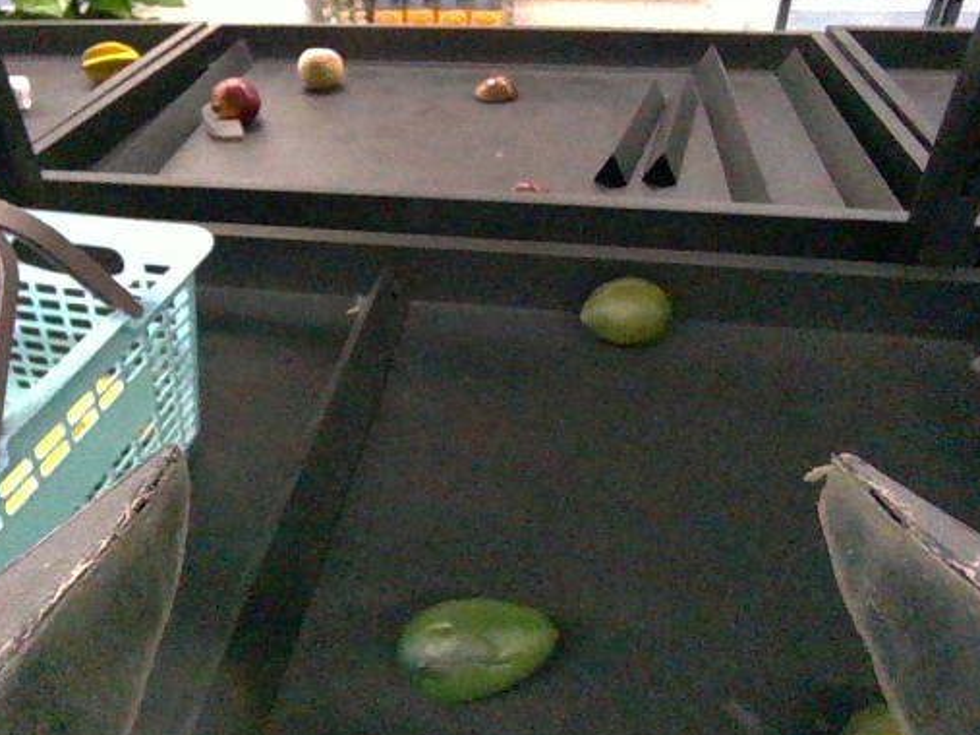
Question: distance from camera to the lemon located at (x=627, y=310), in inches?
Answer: 30.3 inches

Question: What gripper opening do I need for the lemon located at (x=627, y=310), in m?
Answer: 0.083 meters

